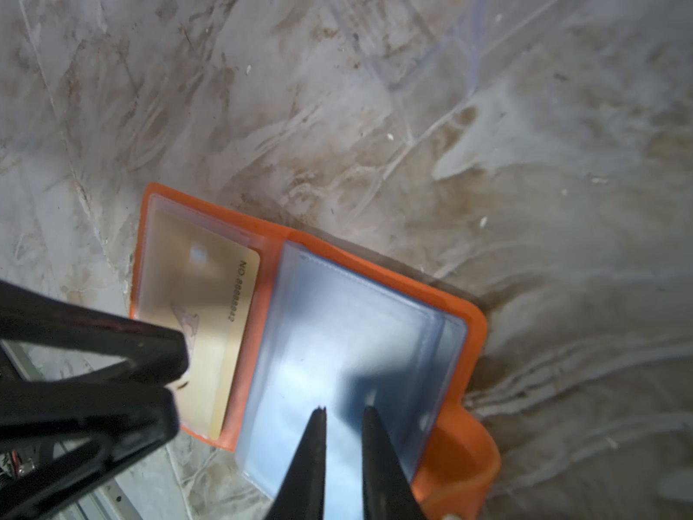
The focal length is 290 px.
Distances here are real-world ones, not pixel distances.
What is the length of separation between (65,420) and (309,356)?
64 millimetres

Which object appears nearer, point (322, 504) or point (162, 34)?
point (322, 504)

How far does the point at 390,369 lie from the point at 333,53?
0.351 feet

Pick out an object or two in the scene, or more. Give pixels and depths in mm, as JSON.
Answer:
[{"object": "gold credit card", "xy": [204, 306], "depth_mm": 120}, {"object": "facing sleeve", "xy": [339, 324], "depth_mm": 101}, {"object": "orange card holder", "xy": [470, 323], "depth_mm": 86}]

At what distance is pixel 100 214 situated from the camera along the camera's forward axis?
201 millimetres

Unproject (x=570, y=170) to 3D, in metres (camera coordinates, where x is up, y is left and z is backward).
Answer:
(0.022, -0.059, -0.076)

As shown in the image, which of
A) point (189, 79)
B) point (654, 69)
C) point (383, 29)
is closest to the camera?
point (654, 69)

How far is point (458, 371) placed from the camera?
0.289 ft

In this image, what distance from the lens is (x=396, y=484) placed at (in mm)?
64

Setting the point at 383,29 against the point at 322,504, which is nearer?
the point at 322,504

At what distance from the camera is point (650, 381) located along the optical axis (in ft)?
0.233

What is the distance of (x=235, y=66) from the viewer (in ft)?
0.432

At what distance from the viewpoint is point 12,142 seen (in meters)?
0.279

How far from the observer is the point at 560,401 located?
0.263 ft

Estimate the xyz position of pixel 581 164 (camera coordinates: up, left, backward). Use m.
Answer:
(0.023, -0.061, -0.075)

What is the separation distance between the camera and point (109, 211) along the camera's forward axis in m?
0.194

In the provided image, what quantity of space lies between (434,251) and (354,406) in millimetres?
56

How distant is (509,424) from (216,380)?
0.361ft
